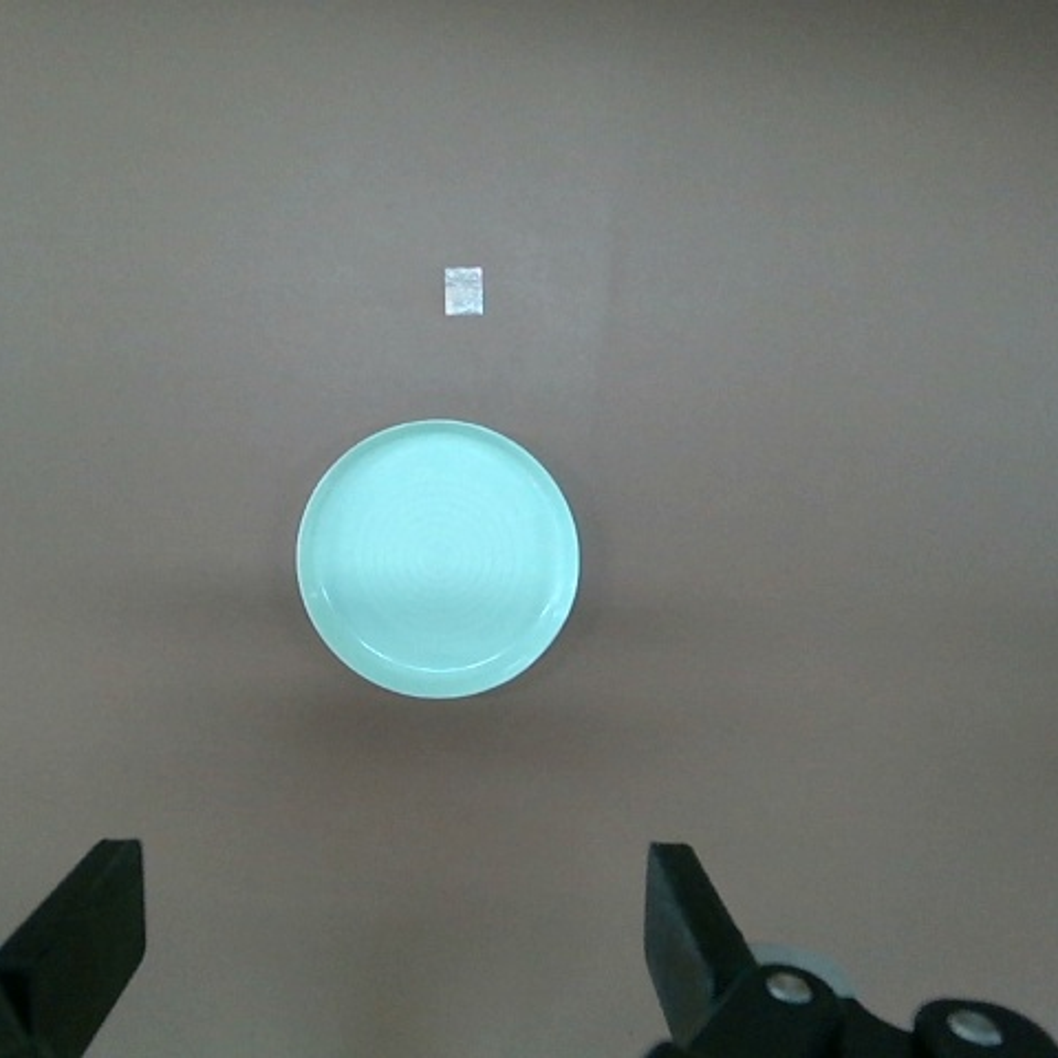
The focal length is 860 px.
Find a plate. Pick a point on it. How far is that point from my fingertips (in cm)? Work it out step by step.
Where the fingertips would meet: at (398, 861), depth ≈ 16.4 cm
Plate: at (437, 534), depth ≈ 57.3 cm
Forward = object depth - fingertip depth = 57.3 - 16.4 = 40.9 cm
Right of the fingertips ≈ 0.1 cm
Down from the fingertips ≈ -6.5 cm
Straight-line distance = √(forward² + right² + down²) = √(40.9² + 0.1² + (-6.5)²) = 41.4 cm
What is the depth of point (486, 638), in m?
0.584
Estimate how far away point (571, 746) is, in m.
0.598
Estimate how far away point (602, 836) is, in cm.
60.7
